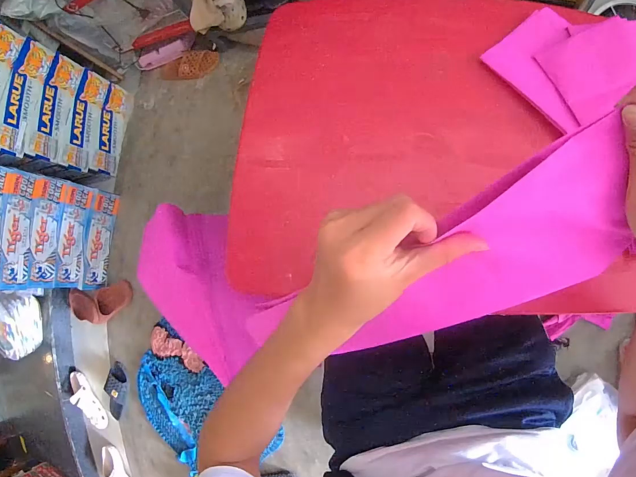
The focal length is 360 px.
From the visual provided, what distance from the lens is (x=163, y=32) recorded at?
3.644ft

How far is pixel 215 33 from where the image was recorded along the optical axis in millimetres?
1066

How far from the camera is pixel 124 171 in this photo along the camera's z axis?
113.9 cm

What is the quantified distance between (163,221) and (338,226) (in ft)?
2.38

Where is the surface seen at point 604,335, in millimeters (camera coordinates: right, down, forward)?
(727, 259, 667)

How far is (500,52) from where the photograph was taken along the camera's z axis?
350mm

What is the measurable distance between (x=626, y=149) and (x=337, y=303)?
22.5 cm

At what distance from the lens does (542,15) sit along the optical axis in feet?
1.06

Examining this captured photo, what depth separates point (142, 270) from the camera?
76.9 centimetres

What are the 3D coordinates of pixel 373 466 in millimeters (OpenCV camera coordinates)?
(62, 322, 421)

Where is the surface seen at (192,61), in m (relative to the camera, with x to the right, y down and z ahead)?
(-0.473, -0.610, 1.084)

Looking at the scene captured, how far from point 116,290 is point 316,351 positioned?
106.7 cm

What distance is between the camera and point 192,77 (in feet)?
3.53

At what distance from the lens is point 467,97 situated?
1.194 ft

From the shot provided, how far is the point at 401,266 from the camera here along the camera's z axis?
238 millimetres
